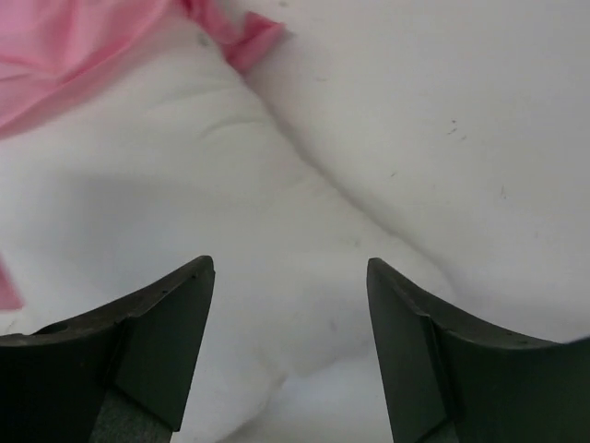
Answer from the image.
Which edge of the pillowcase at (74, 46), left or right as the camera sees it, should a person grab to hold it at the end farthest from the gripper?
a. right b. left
b
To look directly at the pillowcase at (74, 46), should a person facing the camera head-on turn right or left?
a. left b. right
b
